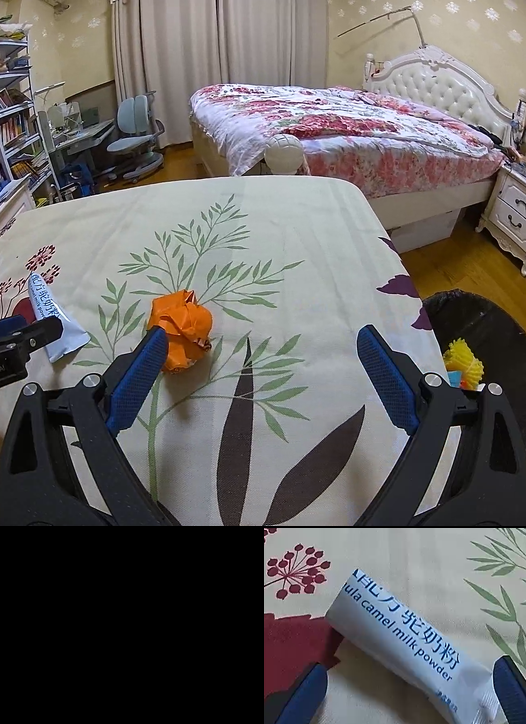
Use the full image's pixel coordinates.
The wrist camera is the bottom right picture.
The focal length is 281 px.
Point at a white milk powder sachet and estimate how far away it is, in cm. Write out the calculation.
Position in the image: (410, 646)
Opposite edges: (400, 677), (440, 632)
Span in pixels = sqrt((440 - 400)^2 + (677 - 632)^2) = 60 px
Physical span: about 2.6 cm
Distance = focal length * physical span / span in pixels = 281 * 2.6 / 60 = 12.2 cm
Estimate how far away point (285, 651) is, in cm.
13.1
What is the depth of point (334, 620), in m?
0.121
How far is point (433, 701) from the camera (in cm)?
11.5
